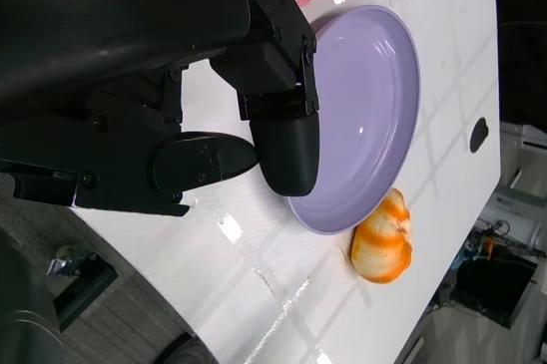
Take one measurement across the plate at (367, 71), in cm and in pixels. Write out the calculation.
Actual size: about 20.3 cm
Edges: (339, 232), (380, 6)
Size in pixels = sqrt((380 - 339)^2 + (232 - 6)^2) = 230 px
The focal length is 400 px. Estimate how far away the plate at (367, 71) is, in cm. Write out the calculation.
Depth = focal length * actual size / size in pixels = 400 * 20.3 / 230 = 35.3 cm
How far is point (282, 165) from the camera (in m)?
0.143
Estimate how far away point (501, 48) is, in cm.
86.6
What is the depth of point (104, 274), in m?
0.917
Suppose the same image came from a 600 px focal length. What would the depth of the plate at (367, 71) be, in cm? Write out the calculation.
Depth = focal length * actual size / size in pixels = 600 * 20.3 / 230 = 53.0 cm
